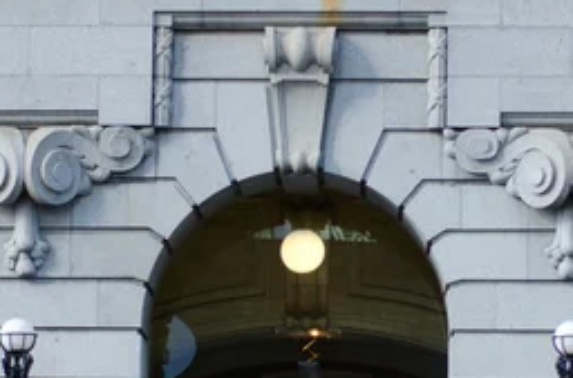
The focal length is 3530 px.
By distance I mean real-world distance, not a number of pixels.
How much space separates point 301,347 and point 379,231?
147cm

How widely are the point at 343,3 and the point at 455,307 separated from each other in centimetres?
321

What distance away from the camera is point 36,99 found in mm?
35015

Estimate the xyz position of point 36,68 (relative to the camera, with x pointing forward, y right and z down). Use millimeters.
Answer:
(35022, -2471, -1196)

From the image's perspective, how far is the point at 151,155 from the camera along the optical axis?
3498cm

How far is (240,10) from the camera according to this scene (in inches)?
1375

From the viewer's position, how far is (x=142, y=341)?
1368 inches

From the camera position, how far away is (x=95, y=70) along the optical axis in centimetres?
3498

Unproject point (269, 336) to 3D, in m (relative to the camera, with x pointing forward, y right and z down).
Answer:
(36.67, -0.17, 1.54)

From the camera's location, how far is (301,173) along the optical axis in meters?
35.0

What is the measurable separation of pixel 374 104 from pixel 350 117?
11.0 inches

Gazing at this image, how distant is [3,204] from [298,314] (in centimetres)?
359

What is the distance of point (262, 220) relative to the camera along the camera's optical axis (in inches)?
1445

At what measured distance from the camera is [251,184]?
35.1 meters

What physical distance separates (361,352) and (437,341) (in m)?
0.85

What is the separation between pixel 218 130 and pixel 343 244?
2.35 metres

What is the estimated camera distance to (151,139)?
1377 inches

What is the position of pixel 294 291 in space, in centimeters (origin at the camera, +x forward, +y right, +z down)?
(3665, 8, 107)
